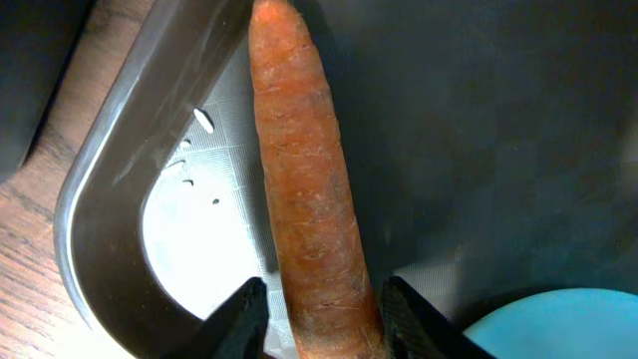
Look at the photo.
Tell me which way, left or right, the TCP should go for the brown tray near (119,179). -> left
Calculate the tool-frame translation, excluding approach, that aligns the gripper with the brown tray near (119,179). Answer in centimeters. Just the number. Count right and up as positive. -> -5.3, 3.5
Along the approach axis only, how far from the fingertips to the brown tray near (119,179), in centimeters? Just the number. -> 0.6
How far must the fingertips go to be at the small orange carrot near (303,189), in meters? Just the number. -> 0.038
